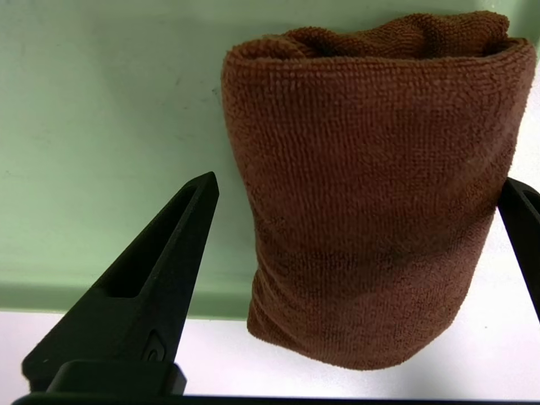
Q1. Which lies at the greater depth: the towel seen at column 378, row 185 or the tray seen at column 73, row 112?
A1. The tray is further.

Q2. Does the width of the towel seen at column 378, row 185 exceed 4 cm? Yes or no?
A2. Yes.

